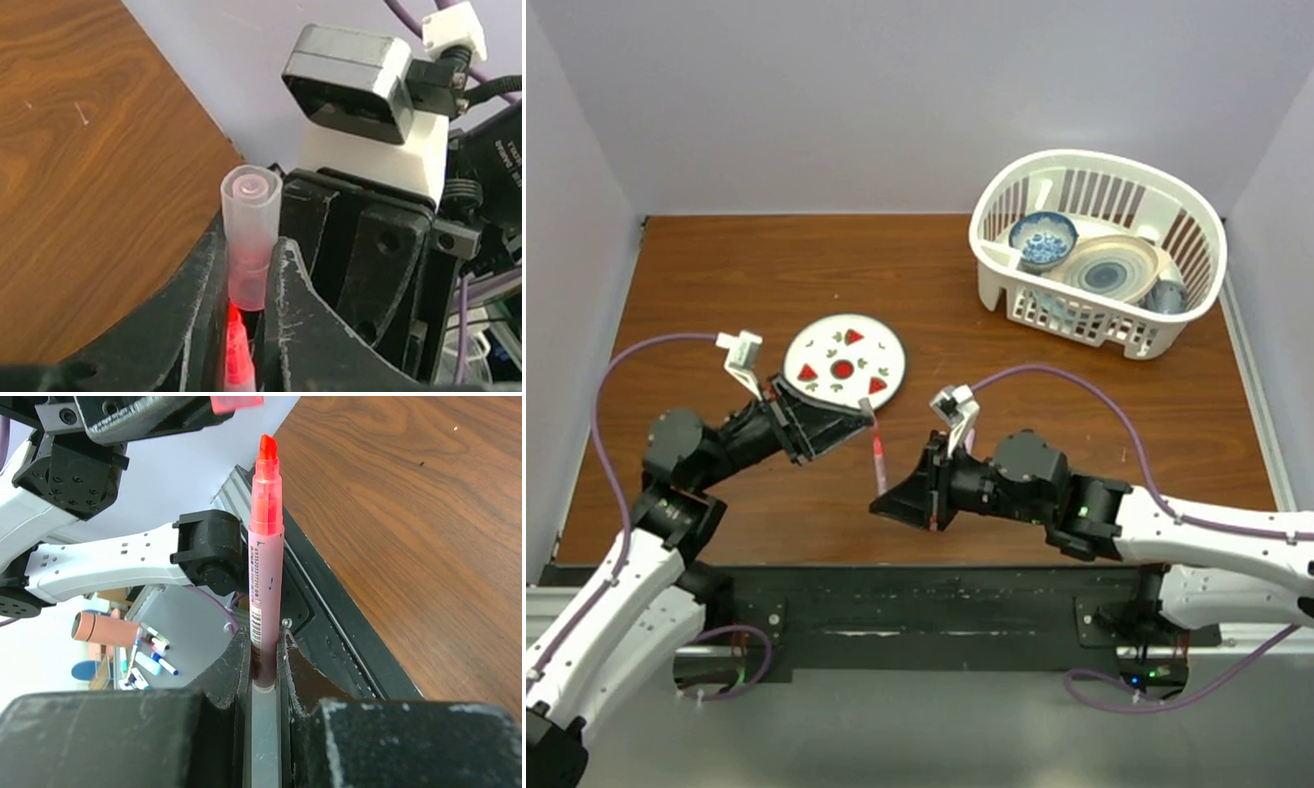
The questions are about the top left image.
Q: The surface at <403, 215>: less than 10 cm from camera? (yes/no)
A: no
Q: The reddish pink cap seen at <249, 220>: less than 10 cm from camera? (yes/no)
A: no
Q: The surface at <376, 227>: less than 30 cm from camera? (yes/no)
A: yes
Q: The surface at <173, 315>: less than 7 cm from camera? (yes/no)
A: no
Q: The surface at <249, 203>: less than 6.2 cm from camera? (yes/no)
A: no
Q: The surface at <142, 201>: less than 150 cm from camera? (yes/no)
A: yes
